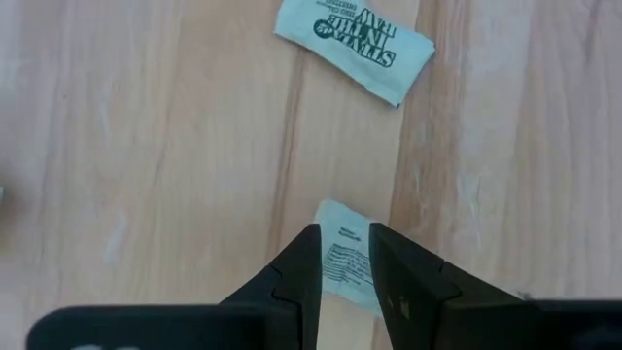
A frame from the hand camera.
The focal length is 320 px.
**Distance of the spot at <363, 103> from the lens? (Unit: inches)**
4.7 in

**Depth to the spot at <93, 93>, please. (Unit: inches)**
4.7 in

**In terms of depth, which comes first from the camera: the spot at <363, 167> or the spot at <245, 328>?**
The spot at <245, 328>

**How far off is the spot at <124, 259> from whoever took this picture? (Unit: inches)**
4.7 in

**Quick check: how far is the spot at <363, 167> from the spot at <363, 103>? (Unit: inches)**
1.0 in

